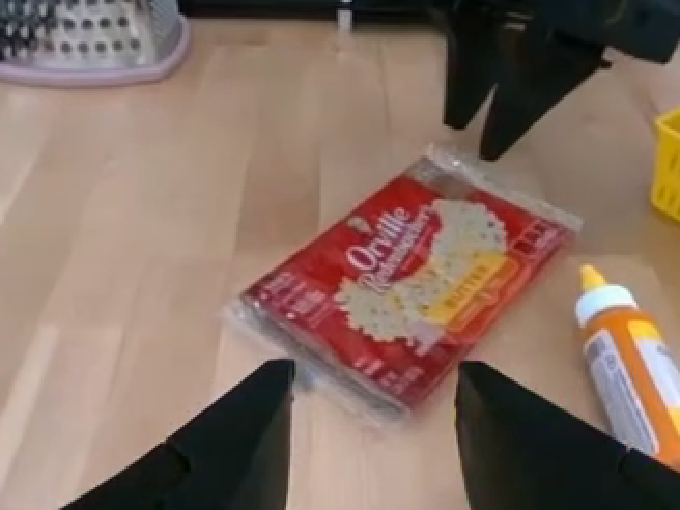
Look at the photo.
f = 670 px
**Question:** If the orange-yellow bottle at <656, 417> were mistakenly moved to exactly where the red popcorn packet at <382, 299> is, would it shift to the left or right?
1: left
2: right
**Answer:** 1

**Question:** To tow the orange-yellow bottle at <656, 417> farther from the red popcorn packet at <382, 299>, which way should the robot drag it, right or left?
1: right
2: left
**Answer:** 1

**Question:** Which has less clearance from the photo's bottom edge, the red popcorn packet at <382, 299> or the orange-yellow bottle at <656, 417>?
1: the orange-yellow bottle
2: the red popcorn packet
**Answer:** 1

